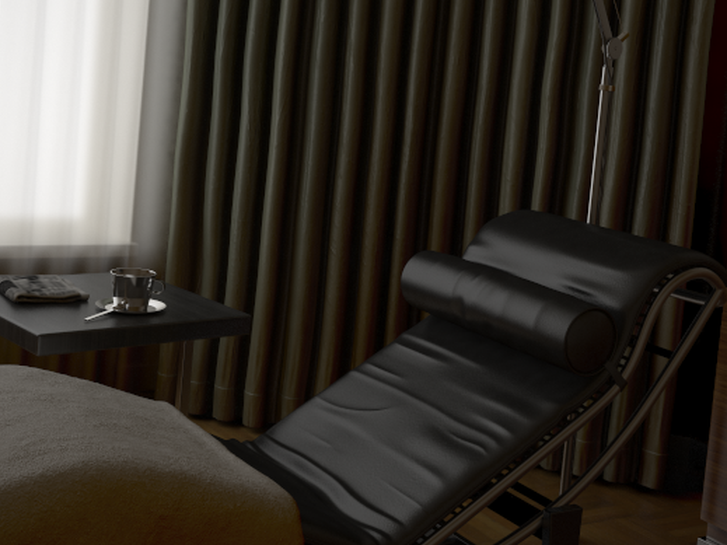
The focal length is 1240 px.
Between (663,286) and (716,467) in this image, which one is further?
(716,467)

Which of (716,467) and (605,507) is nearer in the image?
(716,467)

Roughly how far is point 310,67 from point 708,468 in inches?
59.9

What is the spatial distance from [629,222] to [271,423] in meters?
1.22

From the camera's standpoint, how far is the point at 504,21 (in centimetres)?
340

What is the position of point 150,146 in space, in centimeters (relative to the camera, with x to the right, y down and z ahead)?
(-63, -37, 367)

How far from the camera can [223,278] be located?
370 centimetres

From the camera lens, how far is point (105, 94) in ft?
11.7

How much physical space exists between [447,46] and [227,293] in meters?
0.95

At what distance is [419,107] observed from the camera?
11.3 ft

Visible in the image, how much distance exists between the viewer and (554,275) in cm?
251

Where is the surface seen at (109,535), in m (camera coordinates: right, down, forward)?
(-0.35, 0.36, 1.81)

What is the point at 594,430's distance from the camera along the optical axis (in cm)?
342

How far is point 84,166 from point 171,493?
6.35 ft

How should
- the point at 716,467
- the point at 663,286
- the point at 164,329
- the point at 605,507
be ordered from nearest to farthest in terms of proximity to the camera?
1. the point at 663,286
2. the point at 164,329
3. the point at 716,467
4. the point at 605,507

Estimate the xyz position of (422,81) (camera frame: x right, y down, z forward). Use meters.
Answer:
(0.16, -0.53, 3.44)

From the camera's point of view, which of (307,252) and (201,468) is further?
(307,252)

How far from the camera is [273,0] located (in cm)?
351

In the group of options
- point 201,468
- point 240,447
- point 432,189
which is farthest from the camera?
point 432,189

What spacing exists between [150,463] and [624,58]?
1.92 metres

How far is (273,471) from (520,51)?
5.02ft

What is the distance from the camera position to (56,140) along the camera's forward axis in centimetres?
356

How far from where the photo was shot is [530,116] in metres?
3.42
